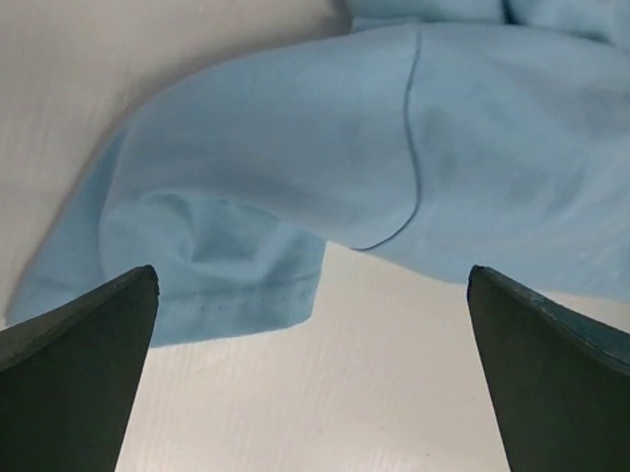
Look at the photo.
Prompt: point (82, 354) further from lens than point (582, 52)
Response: no

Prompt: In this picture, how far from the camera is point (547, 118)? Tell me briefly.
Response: Depth: 25.2 centimeters.

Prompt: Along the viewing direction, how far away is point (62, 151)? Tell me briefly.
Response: The camera is 18.6 centimeters from point (62, 151).

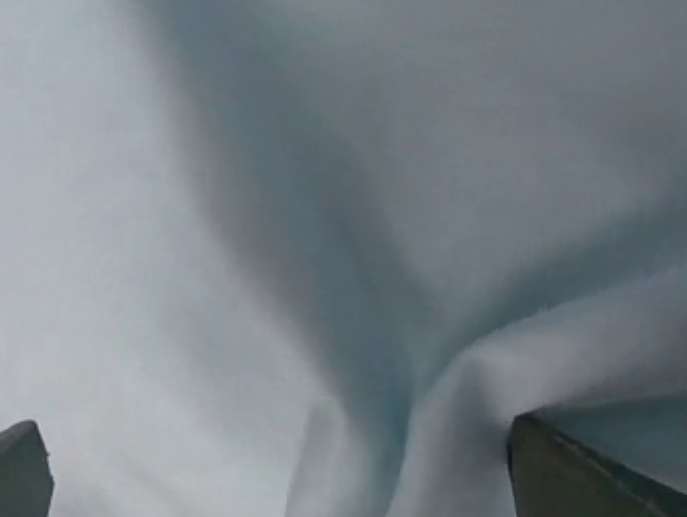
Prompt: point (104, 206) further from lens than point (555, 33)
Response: yes

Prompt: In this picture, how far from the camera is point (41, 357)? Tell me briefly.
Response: Depth: 21.3 centimeters.

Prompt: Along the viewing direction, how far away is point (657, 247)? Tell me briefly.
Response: The camera is 12.6 centimeters from point (657, 247).

